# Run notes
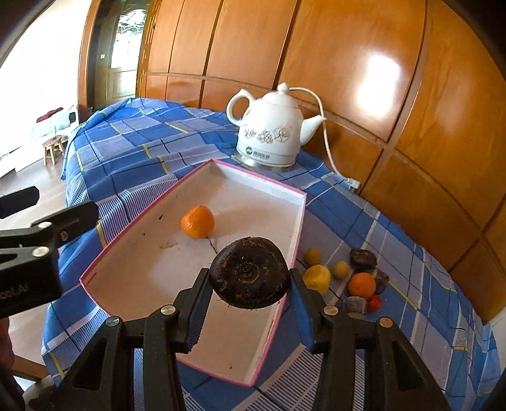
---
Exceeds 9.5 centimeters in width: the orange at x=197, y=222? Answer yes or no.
no
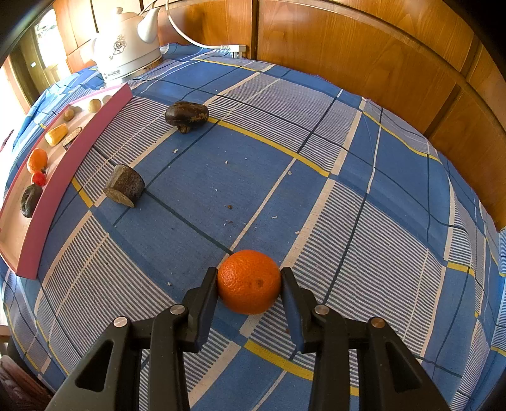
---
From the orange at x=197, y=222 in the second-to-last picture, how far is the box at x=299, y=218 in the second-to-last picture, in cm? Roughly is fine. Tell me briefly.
My estimate is 15 centimeters.
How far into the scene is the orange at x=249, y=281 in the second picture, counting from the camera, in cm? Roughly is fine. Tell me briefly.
Close to 10 centimeters.
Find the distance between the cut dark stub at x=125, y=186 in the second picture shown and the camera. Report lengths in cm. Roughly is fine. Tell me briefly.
Estimated at 13 centimeters.
